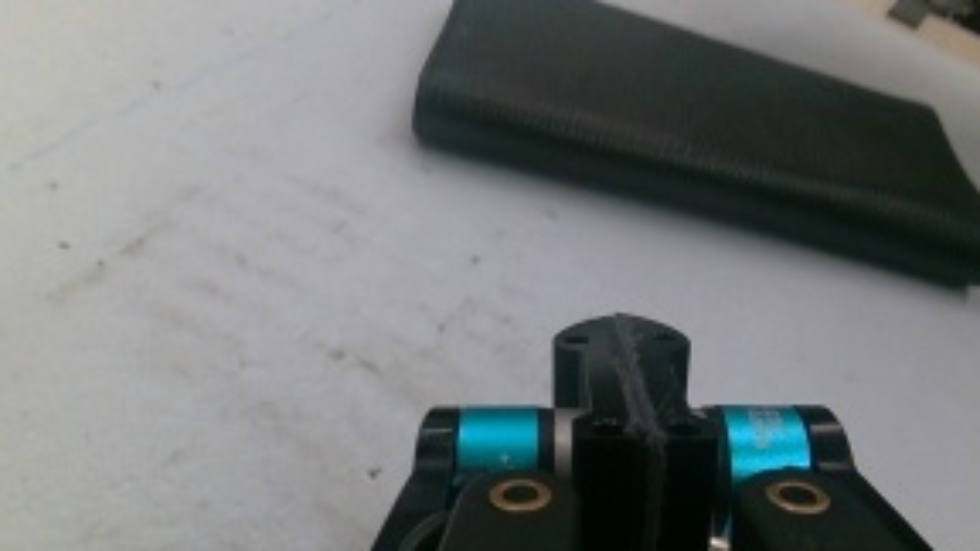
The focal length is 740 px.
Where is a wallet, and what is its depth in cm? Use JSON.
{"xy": [576, 93], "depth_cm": 22.3}
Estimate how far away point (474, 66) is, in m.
0.218
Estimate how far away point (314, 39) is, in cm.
24.2
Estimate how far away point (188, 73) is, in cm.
21.5
